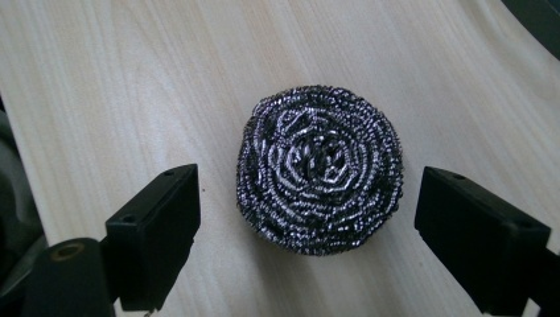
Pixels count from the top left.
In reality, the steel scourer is 5.4 centimeters wide.
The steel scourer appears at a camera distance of 9.2 centimeters.
